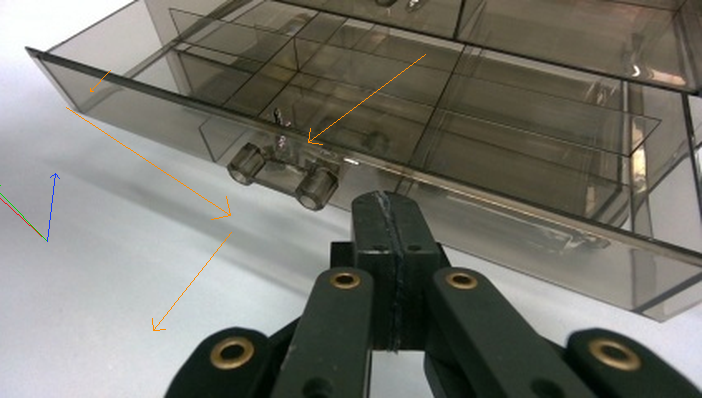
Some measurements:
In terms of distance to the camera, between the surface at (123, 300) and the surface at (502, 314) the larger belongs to the surface at (123, 300).
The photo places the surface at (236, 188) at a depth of 17.5 cm.
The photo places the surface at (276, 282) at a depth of 14.3 cm.
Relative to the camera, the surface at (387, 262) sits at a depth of 7.5 cm.
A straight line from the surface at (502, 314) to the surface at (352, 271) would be 2.8 cm long.
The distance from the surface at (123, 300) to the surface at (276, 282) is 5.8 cm.
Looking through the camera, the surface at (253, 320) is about 13.3 cm away.
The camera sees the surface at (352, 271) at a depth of 7.1 cm.
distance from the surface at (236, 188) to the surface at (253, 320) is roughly 6.8 cm
